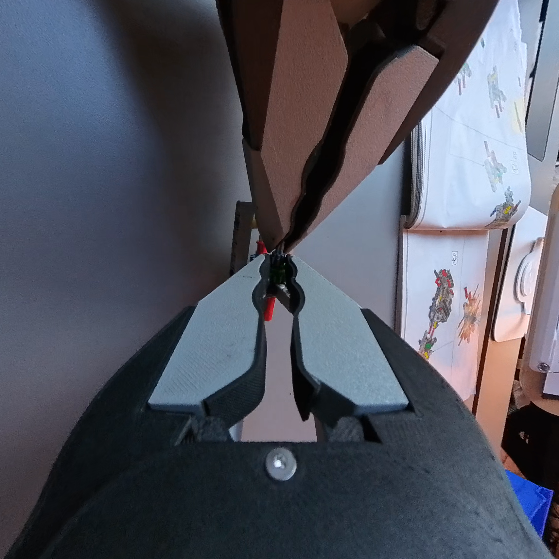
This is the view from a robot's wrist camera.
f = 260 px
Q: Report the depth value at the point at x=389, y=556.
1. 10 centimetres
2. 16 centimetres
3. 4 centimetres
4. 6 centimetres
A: 3
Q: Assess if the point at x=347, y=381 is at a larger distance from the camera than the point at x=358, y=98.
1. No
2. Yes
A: 1
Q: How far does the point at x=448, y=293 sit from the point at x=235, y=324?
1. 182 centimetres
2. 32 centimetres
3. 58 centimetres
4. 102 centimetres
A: 2
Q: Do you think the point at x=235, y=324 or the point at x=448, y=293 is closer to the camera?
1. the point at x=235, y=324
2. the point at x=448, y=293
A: 1
